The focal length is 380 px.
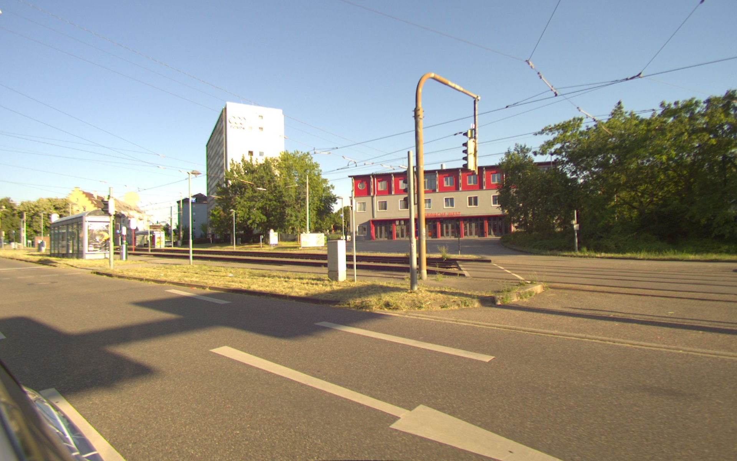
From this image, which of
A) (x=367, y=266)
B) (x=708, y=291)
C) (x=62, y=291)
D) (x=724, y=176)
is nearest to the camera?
(x=708, y=291)

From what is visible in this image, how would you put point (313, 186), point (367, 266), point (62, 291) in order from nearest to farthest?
point (62, 291), point (367, 266), point (313, 186)

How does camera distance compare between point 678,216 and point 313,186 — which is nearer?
point 678,216

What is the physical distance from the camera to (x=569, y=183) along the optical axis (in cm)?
3657

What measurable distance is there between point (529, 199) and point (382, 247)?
19.8 m

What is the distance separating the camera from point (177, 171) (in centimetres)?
2500

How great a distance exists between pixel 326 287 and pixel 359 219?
61459 millimetres

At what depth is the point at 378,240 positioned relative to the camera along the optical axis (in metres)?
70.6

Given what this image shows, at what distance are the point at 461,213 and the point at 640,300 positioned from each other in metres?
59.2

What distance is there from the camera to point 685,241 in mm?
28873

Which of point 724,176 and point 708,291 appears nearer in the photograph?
point 708,291

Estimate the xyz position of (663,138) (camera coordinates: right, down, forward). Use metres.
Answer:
(22.00, -6.48, 27.99)

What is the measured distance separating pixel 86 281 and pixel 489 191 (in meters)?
61.4

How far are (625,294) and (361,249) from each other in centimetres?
4403

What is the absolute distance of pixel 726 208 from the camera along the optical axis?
26121mm

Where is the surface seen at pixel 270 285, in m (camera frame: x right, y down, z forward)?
(-2.49, 1.48, 10.32)

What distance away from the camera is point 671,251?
2730cm

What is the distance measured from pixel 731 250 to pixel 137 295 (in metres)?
34.2

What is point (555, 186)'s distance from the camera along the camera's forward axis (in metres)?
40.8

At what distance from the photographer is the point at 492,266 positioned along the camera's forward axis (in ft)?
60.8

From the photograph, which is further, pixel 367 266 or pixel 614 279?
pixel 367 266

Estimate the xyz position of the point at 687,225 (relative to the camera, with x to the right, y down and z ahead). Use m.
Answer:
(25.49, -0.26, 30.08)

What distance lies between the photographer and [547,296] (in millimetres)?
9008
